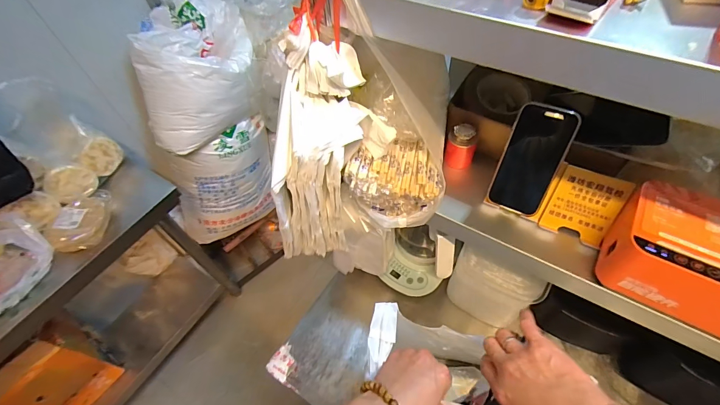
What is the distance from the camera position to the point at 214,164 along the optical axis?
45.02 inches

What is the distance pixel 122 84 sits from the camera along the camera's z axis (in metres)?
1.11

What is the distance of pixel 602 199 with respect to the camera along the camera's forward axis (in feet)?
1.45

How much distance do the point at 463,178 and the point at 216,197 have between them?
3.149 feet

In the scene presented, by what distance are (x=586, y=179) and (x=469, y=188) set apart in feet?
0.57

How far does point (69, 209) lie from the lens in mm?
874

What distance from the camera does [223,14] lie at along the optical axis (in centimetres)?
102.4

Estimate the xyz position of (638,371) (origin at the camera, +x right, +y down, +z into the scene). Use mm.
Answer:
(497, 302, 605)

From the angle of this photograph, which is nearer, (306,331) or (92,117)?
(306,331)

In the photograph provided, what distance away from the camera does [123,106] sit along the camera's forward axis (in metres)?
1.13

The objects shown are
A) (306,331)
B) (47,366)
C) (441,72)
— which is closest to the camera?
(441,72)

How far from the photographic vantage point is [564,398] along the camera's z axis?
0.30 metres

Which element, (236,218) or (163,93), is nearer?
(163,93)

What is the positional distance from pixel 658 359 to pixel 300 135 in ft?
2.20

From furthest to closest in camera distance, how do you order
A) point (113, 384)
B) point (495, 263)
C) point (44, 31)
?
point (113, 384)
point (44, 31)
point (495, 263)

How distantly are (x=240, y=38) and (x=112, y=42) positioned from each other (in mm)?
417

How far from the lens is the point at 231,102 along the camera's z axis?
1.03 meters

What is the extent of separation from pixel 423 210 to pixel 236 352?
146.3 centimetres

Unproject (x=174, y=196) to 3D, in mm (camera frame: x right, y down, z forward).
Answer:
(-544, -17, 993)

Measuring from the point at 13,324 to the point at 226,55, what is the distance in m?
0.89

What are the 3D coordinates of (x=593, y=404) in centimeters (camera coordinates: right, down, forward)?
(19.3, 16.7, 28.0)

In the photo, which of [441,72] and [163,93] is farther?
[163,93]

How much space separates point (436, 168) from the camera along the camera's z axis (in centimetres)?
47.5
